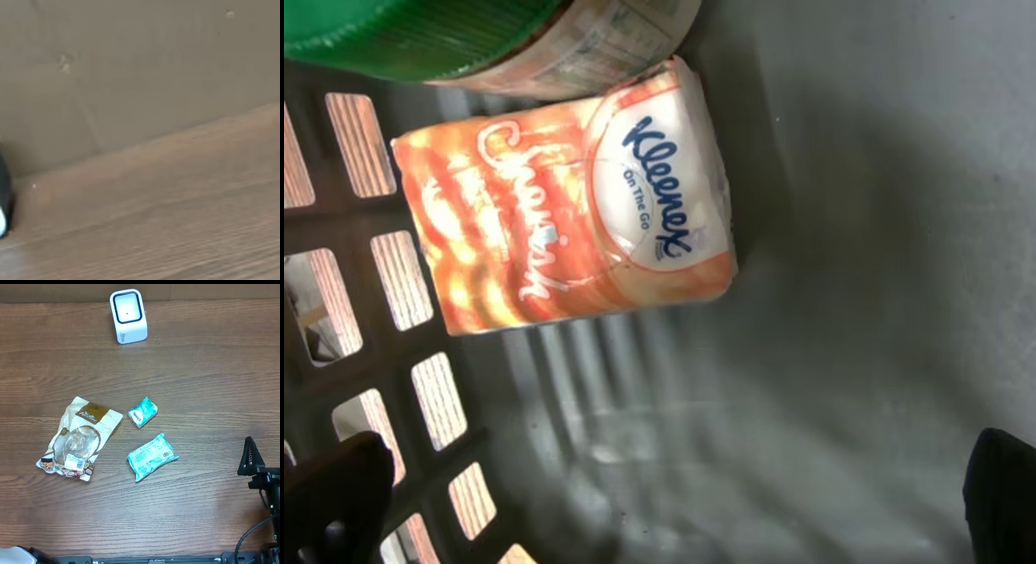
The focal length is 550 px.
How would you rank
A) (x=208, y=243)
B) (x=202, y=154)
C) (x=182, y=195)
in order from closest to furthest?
(x=208, y=243)
(x=182, y=195)
(x=202, y=154)

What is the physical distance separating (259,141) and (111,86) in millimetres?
185

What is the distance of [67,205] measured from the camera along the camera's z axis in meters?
0.576

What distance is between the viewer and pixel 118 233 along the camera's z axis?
0.494 m

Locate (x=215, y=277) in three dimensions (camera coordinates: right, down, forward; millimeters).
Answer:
(55, 100, 393)

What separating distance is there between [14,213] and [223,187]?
243 mm

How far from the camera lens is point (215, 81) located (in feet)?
2.022

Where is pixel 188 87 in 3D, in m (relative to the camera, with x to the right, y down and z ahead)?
(0.056, -0.059, 0.623)

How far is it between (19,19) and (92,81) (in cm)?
10.6

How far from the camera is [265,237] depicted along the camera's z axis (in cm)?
41.4

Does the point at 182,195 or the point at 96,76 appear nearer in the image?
the point at 182,195

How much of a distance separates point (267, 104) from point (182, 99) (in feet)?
0.323

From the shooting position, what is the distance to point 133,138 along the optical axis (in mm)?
658

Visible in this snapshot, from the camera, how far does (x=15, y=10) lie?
60.6cm

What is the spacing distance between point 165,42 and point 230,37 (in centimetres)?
7.2

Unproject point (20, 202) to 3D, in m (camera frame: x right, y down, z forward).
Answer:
(-0.135, 0.071, 0.627)

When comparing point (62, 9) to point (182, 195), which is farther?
point (62, 9)

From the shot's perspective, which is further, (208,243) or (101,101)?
(101,101)

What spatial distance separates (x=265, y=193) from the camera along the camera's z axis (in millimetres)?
466

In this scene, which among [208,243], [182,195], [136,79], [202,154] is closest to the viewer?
[208,243]

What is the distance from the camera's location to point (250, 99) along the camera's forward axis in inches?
24.44

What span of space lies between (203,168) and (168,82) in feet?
0.414

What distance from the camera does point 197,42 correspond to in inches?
23.60
